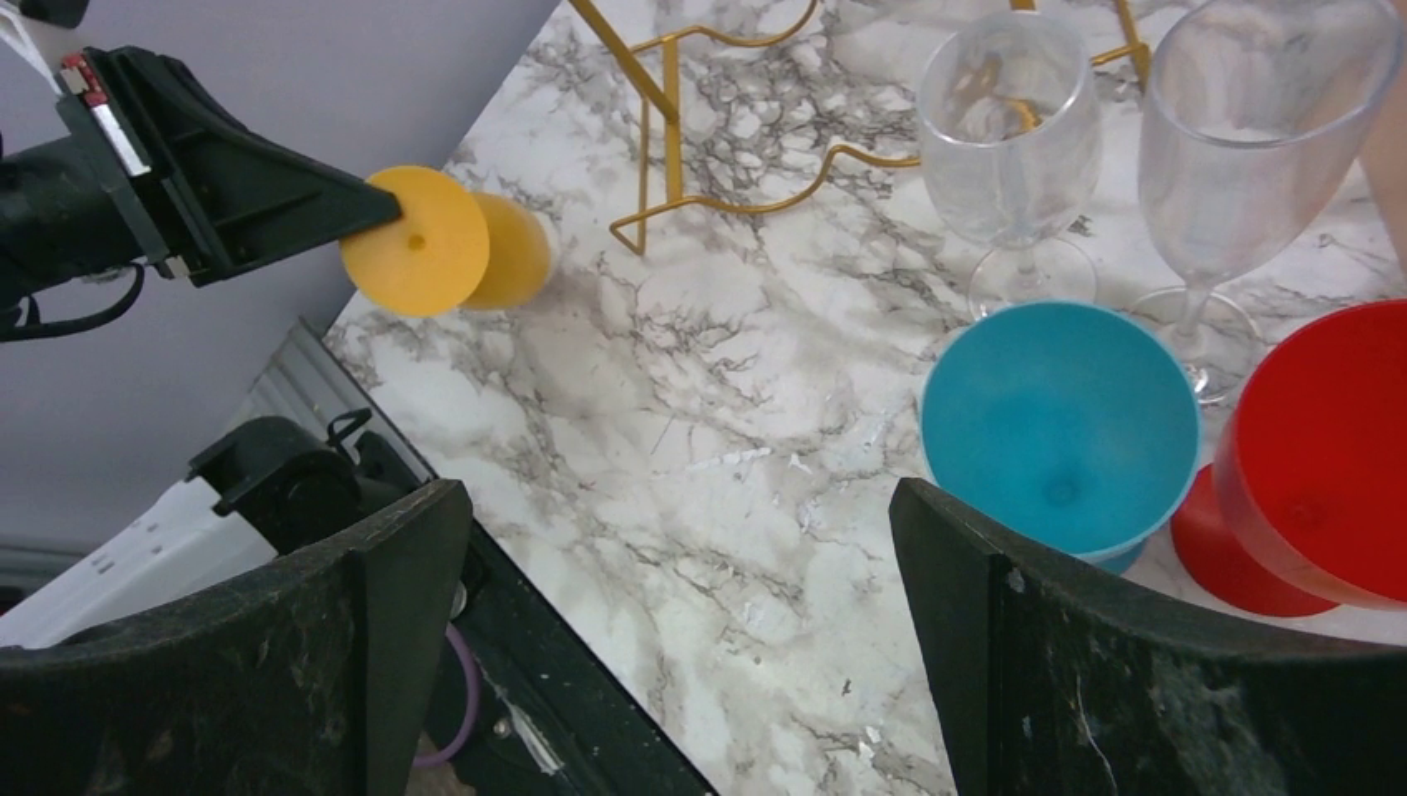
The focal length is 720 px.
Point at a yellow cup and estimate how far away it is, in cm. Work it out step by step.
Pixel: (462, 256)
Opposite edges: (422, 316), (471, 193)
Span in the image = sqrt((471 - 422)^2 + (316 - 193)^2) = 132 px
Actual span ≈ 6.7 cm
Depth = focal length * actual span / span in the image = 720 * 6.7 / 132 = 36.5 cm
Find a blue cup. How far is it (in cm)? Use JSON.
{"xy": [1057, 410], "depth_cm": 29.1}
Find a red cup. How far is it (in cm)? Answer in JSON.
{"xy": [1291, 514], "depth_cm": 19.4}
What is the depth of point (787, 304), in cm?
47.6
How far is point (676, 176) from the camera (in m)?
0.501
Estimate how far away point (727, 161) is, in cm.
53.8
